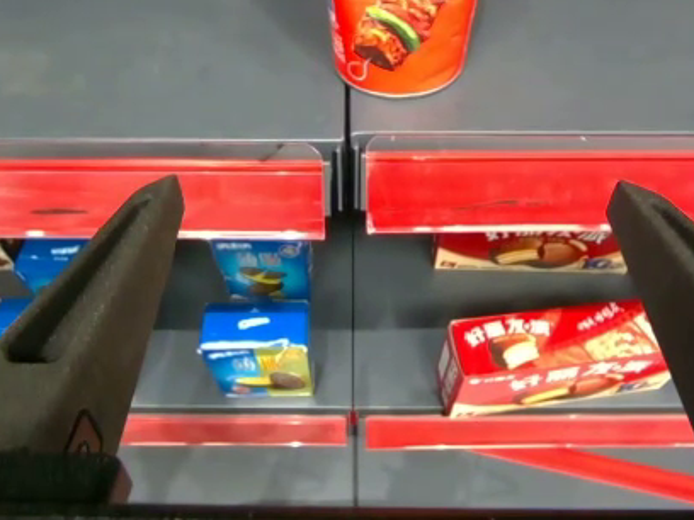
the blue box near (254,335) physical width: 88 millimetres.
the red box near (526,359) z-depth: 463 millimetres.
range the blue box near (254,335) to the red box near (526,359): 226 millimetres.
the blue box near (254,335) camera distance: 454 millimetres.
